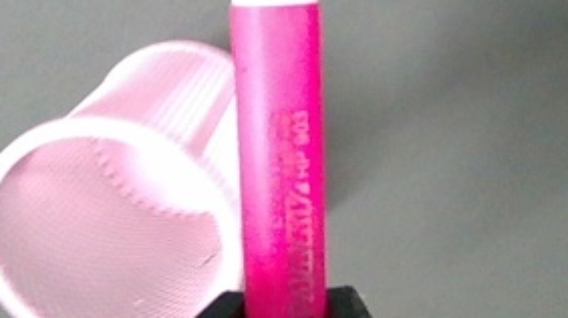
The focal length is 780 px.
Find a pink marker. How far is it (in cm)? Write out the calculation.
Position in the image: (276, 9)
Endpoints: (244, 255), (323, 253)
Size in the image = √((323 − 244)² + (255 − 253)²) = 79 px
Actual size ≈ 1.4 cm
Depth = focal length × actual size ÷ size in the image = 780 × 1.4 ÷ 79 = 13.8 cm
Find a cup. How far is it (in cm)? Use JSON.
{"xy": [105, 230], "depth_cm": 33.2}
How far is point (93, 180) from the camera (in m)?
0.339
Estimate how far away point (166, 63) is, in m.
0.320
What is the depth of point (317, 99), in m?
0.139
